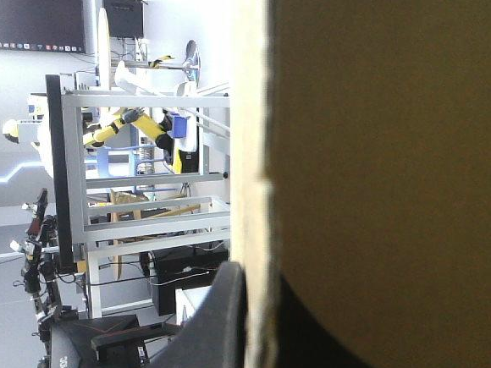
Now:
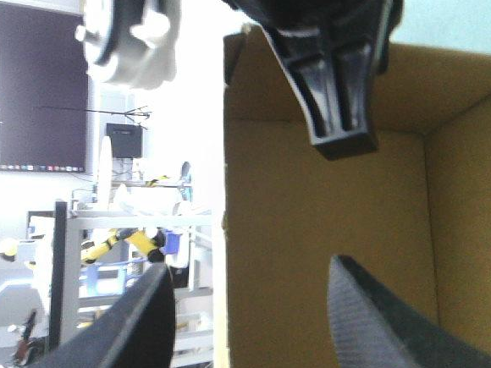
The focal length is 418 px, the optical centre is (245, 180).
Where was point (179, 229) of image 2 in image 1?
[185, 112]
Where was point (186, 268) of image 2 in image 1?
[196, 153]
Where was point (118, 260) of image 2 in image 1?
[128, 145]
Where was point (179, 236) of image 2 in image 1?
[186, 119]
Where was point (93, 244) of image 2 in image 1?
[99, 127]
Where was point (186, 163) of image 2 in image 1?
[192, 42]
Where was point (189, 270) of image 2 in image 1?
[198, 155]
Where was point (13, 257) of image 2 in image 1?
[17, 138]
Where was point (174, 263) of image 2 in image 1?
[183, 147]
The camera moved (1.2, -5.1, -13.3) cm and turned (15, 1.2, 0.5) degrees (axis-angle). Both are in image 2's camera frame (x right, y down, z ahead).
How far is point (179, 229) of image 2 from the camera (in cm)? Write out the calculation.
In image 1: (185, 112)
Lens distortion: small
Without the rotation = (185, 112) rotated by (-15, -1.2, -0.5) degrees = (176, 223)
Disparity in y = 223 - 229 = -6 px, too small to triangulate
Depth by eye ~ 253.2 cm
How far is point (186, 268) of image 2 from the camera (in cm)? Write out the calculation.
In image 1: (196, 153)
Lens distortion: small
Without the rotation = (196, 153) rotated by (-15, -1.2, -0.5) degrees = (186, 264)
Disparity in y = 264 - 268 = -4 px, too small to triangulate
Depth by eye ~ 262.9 cm
